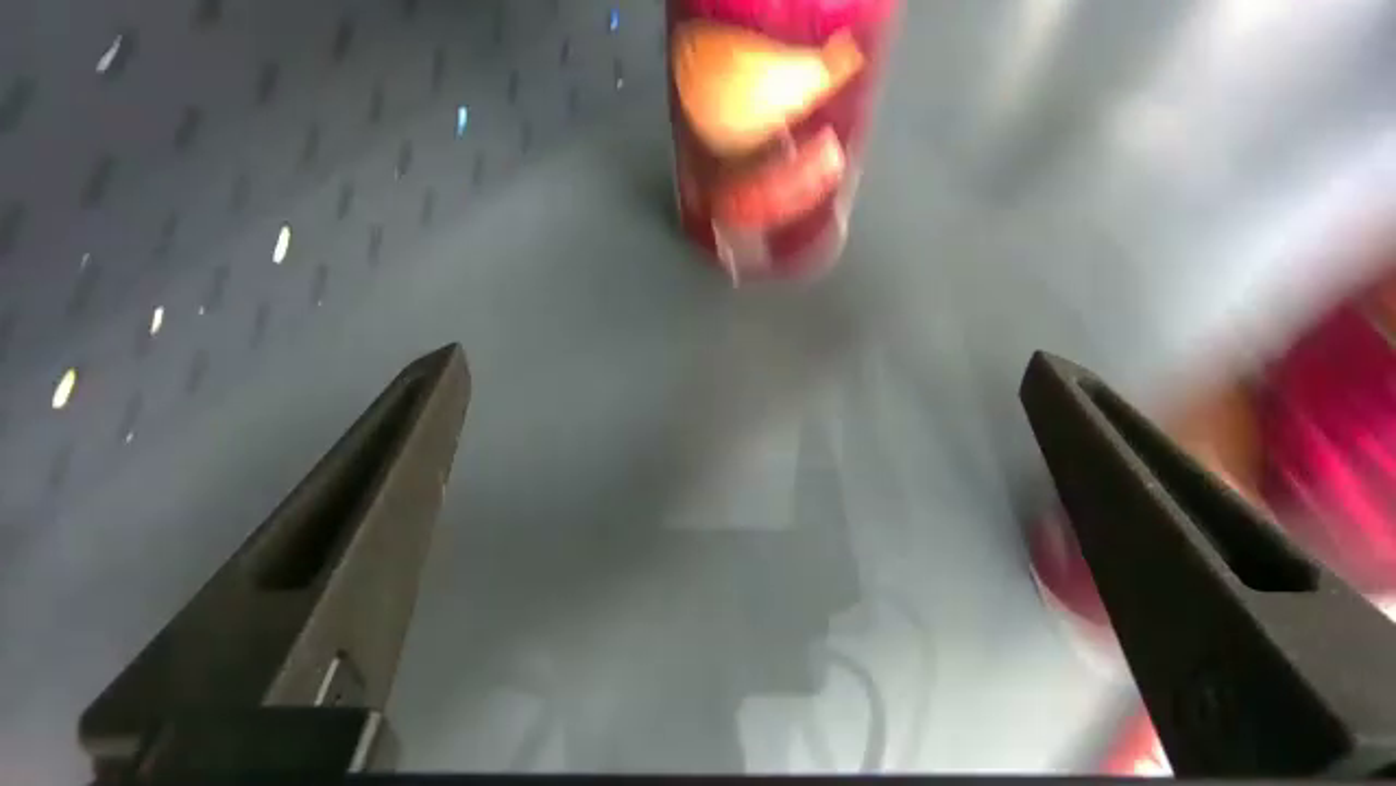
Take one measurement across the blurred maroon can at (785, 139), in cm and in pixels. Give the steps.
Real size ≈ 5.8 cm
Endpoints: (675, 139), (860, 139)
Size in pixels = 860 - 675 = 185 px
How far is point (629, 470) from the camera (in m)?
0.236
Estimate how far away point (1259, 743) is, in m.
0.071
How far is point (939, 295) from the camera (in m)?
0.259
